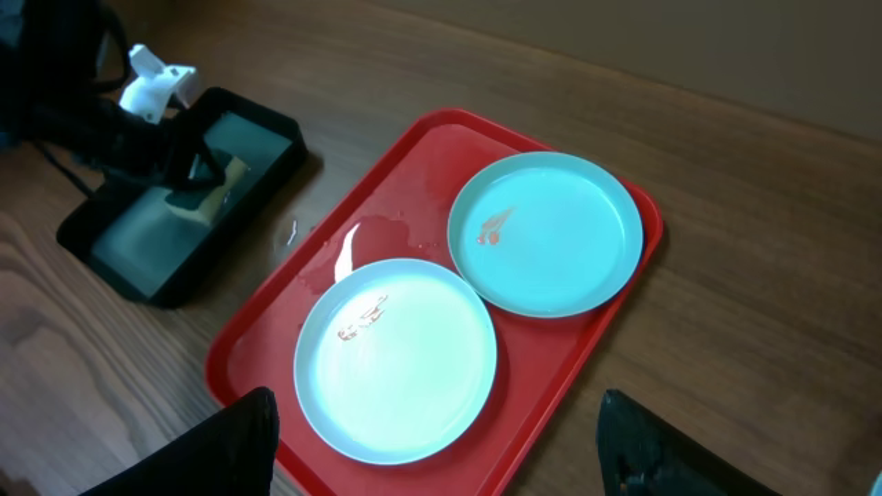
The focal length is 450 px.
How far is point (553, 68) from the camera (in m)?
0.560
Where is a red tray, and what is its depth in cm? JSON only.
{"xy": [400, 201], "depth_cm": 49.8}
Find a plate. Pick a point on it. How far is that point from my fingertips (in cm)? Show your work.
Where the fingertips would meet: at (435, 410), depth ≈ 9.5 cm
Plate: at (396, 343), depth ≈ 41.8 cm
Forward = object depth - fingertip depth = 41.8 - 9.5 = 32.3 cm
Right of the fingertips ≈ -3.8 cm
Down from the fingertips ≈ 5.6 cm
Distance = √(forward² + right² + down²) = √(32.3² + (-3.8)² + 5.6²) = 33.0 cm
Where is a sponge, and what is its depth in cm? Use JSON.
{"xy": [195, 205], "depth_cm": 50.6}
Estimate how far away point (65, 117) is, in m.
0.354
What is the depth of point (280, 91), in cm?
62.7
